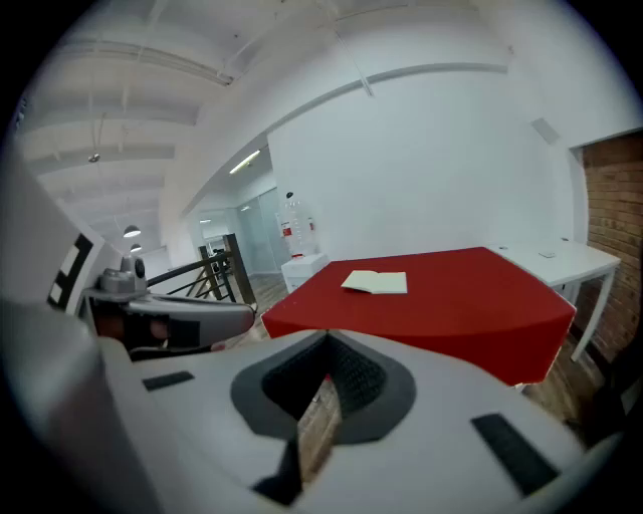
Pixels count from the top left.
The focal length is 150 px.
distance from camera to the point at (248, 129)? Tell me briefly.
Depth: 4.3 ft.
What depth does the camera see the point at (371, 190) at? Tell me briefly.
3.4 ft or so.
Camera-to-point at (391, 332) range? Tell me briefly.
Roughly 1.3 ft.
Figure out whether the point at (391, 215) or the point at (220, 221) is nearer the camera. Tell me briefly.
The point at (391, 215) is closer to the camera.
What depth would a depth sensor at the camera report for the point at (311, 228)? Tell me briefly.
The camera is 4.0 ft from the point at (311, 228).
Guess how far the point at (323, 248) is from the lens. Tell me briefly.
I'd estimate 4.4 ft.
